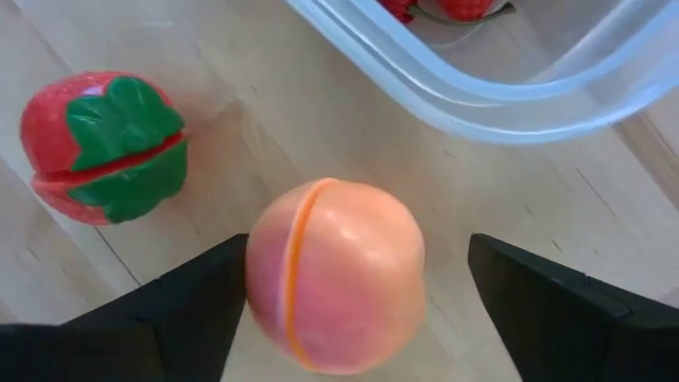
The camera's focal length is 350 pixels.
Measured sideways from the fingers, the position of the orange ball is 11 mm to the left.
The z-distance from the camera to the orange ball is 84 mm.
